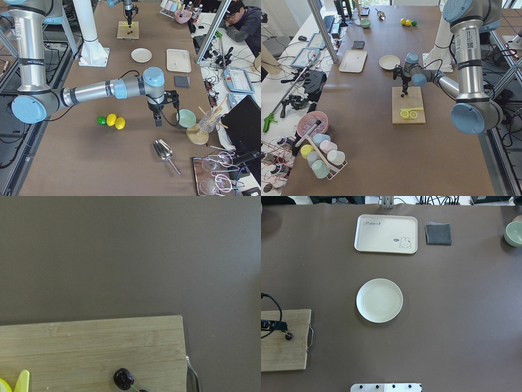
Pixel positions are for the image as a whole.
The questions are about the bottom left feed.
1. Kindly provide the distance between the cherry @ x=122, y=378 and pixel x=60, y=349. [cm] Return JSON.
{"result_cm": 8.9}
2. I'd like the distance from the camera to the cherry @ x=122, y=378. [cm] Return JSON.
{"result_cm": 24.4}
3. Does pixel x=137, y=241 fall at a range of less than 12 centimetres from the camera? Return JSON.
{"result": false}
